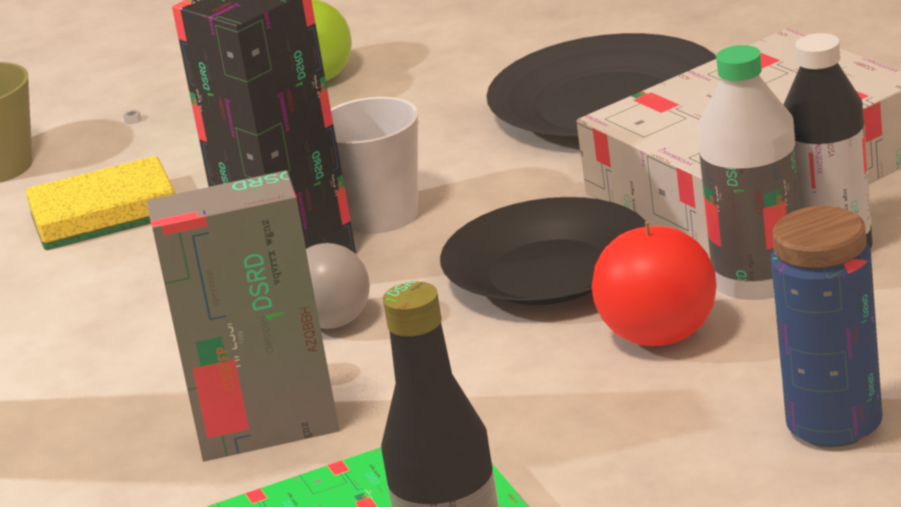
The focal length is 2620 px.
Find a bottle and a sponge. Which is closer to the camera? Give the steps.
Bottle: at (745, 173), depth ≈ 177.7 cm
Sponge: at (97, 202), depth ≈ 204.9 cm
Compare the depths: 177.7 < 204.9
Closer: bottle
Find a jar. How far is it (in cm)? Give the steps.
Pixel: (826, 326)
Edge pixels: (817, 206), (834, 446)
Apparent span = √((834 − 817)² + (446 − 206)²) = 241 px
Actual span ≈ 15.2 cm
Depth = focal length × actual span ÷ apparent span = 2620 × 15.2 ÷ 241 = 165.2 cm
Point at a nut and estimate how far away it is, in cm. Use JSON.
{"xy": [132, 117], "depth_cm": 223.0}
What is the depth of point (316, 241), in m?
1.932
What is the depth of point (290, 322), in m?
1.702
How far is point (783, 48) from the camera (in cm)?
203.2
